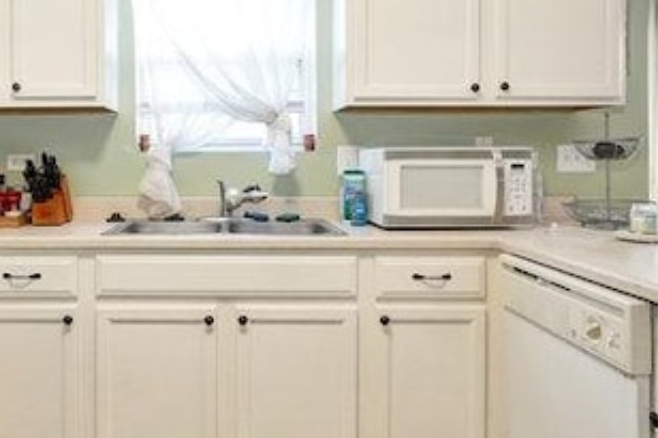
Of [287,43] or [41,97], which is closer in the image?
[41,97]

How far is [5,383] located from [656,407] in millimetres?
1864

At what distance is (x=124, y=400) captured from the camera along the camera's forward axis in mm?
2103

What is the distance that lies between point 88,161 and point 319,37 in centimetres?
116

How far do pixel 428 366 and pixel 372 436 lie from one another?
0.30m

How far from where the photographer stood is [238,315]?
7.04 ft

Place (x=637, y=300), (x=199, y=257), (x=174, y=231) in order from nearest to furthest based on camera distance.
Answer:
(x=637, y=300)
(x=199, y=257)
(x=174, y=231)

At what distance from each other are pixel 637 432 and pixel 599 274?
0.36 metres

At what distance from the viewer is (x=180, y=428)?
214cm

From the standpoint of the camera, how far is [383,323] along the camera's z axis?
7.32 ft

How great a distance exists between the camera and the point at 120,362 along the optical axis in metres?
2.09

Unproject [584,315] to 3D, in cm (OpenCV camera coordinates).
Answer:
(62, 24, 175)

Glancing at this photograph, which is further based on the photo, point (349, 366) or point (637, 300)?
point (349, 366)

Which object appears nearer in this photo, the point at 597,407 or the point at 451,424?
the point at 597,407

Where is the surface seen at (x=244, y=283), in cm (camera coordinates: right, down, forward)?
(-29, 21, 214)

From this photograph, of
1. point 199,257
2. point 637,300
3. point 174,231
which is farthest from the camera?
point 174,231

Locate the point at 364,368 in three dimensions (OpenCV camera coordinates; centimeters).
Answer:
(10, 50, 224)

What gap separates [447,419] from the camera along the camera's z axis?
7.54 ft

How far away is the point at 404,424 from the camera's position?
7.46 feet

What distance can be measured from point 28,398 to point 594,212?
2.20 metres

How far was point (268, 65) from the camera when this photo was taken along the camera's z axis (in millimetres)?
2719

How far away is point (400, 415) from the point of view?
7.44ft

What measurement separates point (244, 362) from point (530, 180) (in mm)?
1238
